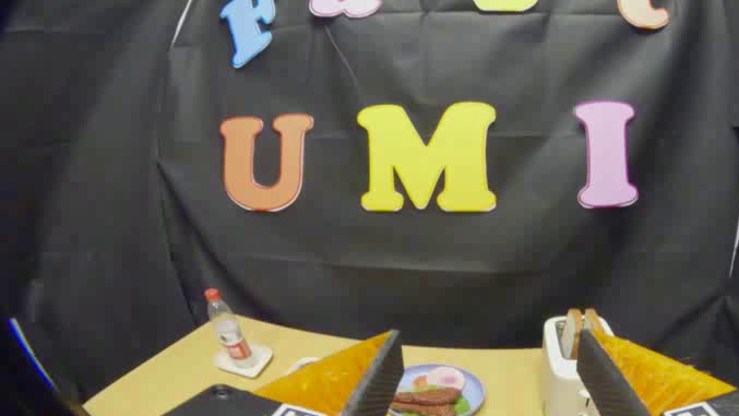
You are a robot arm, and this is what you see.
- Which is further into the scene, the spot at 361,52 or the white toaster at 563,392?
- The spot at 361,52
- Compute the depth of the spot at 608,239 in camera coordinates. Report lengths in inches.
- 28.7 inches
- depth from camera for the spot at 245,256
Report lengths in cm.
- 105.2 centimetres
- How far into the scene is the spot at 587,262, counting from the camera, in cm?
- 75.2 centimetres
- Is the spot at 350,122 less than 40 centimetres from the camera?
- No
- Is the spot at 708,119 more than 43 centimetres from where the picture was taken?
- Yes
